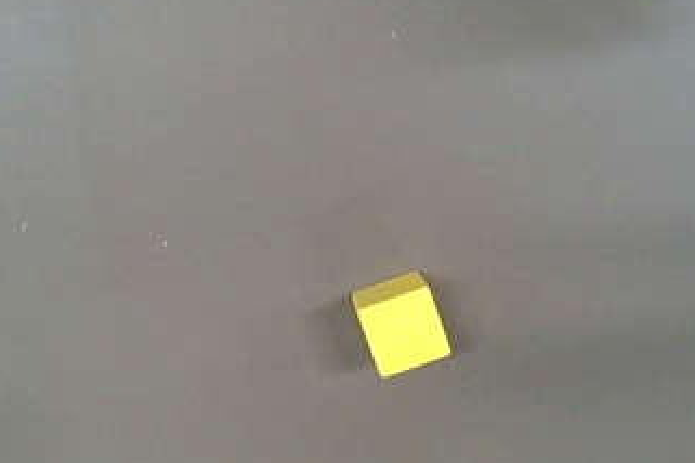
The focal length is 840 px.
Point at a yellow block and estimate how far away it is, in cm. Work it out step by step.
Pixel: (403, 327)
Opposite edges: (386, 282), (416, 366)
Apparent span = sqrt((416 - 386)**2 + (366 - 282)**2) = 89 px
Actual span ~ 5.8 cm
Depth = focal length * actual span / apparent span = 840 * 5.8 / 89 = 54.7 cm
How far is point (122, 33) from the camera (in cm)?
55.8
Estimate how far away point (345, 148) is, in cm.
57.0
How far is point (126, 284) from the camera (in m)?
0.588
